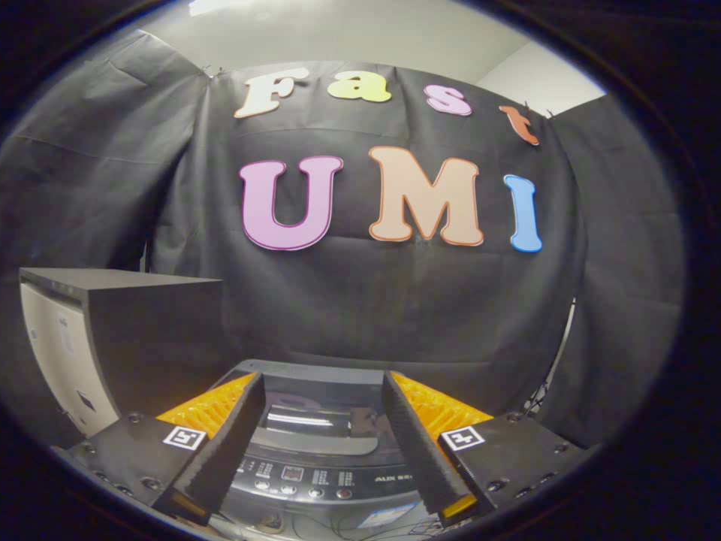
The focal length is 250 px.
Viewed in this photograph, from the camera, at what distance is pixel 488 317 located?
64.6cm

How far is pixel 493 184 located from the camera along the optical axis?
24.94 inches

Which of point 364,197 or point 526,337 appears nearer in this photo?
point 364,197

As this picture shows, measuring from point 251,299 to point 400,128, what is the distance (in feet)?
2.418

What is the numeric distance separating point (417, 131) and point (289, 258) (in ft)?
1.926

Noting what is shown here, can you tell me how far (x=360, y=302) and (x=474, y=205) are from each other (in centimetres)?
44.6

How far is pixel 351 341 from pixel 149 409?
1.746ft

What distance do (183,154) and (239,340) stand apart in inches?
28.83

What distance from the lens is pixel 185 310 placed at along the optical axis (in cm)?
28.7

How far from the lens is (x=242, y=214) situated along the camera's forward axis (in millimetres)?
641

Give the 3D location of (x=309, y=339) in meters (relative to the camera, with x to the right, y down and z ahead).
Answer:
(-0.138, 0.219, 0.647)

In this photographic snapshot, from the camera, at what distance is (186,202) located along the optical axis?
1.974 ft

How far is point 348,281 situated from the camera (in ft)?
2.089

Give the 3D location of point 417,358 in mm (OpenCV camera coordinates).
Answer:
(167, 283, 645)

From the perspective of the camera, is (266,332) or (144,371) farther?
(266,332)

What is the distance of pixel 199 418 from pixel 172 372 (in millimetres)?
275

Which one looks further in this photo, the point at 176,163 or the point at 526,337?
the point at 526,337

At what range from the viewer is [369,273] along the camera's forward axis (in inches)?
24.90

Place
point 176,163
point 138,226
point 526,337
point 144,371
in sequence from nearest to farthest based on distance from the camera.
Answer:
1. point 144,371
2. point 138,226
3. point 176,163
4. point 526,337

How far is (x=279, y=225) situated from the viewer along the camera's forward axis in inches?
24.84

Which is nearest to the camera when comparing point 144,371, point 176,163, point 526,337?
point 144,371

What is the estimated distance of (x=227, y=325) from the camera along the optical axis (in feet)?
2.156

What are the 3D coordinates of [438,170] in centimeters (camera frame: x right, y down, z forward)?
(22.5, -31.8, 61.0)
